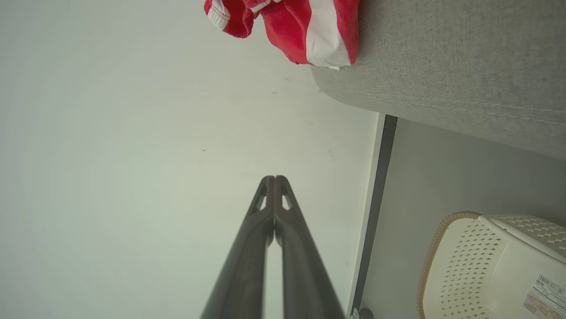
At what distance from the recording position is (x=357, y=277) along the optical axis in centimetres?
92.3

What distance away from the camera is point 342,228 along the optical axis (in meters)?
0.813

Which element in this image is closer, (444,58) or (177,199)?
(444,58)

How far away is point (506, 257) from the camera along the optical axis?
0.391 m

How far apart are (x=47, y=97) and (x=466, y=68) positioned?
2.648ft

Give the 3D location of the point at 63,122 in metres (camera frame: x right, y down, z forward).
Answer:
(-0.578, -0.142, 0.532)

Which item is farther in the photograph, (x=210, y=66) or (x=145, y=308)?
(x=145, y=308)

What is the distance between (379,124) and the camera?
2.112 feet

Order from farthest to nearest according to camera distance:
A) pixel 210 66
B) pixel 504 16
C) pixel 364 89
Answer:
pixel 210 66, pixel 364 89, pixel 504 16

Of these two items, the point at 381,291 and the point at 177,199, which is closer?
the point at 177,199

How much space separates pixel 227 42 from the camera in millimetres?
515

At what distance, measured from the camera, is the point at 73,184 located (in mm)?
604

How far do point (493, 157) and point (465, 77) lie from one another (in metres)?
0.403

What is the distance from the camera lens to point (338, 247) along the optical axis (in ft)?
2.791

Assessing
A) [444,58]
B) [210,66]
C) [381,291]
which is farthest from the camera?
[381,291]

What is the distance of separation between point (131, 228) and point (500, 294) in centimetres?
98.9

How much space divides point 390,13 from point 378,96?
0.090 meters

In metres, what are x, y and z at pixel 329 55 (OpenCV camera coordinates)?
(0.044, -0.119, 0.208)

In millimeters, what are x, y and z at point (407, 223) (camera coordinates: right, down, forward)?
(384, 144, 663)

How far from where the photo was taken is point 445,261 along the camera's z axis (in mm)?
416

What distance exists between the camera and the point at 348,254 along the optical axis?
87.4 centimetres

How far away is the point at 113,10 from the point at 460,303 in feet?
3.291

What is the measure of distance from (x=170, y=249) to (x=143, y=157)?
347 millimetres
